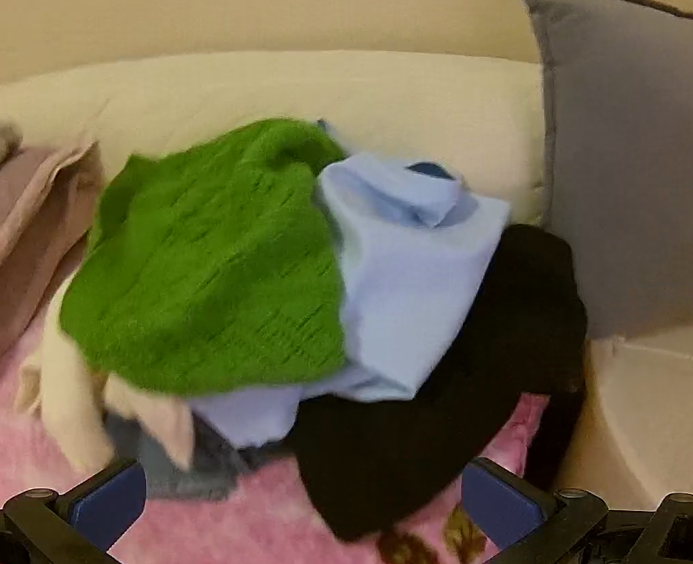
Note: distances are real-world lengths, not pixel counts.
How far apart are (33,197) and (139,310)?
1.310 feet

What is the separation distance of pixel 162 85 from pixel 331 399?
0.478 m

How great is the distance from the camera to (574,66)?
0.368m

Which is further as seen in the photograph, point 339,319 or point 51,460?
point 51,460

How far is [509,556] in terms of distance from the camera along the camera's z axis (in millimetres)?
67

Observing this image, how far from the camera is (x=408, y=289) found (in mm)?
413

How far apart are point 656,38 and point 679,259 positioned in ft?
0.693

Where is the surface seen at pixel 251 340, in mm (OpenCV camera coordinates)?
(-72, 44, 378)

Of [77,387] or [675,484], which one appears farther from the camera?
[77,387]

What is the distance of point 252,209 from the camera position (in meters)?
0.409

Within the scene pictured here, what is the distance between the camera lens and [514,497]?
0.310 feet

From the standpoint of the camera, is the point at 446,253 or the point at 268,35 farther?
the point at 268,35

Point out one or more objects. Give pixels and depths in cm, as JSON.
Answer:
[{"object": "cushion", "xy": [667, 162], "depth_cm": 37.8}]

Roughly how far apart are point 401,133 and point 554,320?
9.34 inches

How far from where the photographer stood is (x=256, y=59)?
595 millimetres

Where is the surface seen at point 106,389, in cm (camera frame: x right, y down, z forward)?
(-23.8, 10.3, 45.9)

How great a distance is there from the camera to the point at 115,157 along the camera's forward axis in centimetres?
67.0

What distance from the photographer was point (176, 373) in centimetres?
36.5
